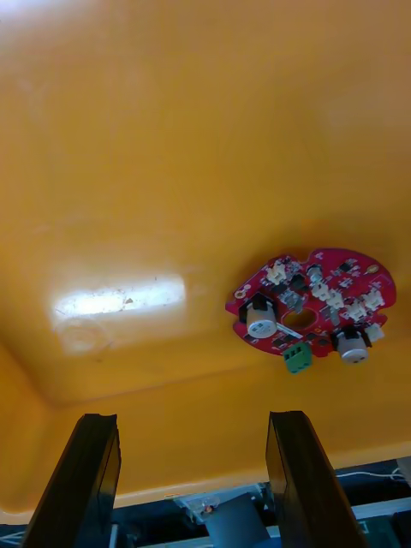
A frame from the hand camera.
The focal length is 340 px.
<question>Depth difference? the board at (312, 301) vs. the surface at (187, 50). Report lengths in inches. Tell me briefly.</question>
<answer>About 2.4 inches.</answer>
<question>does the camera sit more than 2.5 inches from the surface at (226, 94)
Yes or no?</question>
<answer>Yes.</answer>
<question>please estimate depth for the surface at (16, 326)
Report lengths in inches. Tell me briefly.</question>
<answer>7.8 inches from the camera.</answer>
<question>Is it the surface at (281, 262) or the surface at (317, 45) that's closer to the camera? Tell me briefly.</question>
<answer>Closer: the surface at (317, 45)</answer>
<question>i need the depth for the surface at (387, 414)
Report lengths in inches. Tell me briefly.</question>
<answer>About 7.6 inches.</answer>
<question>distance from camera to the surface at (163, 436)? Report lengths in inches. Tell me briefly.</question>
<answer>It's 8.2 inches away.</answer>
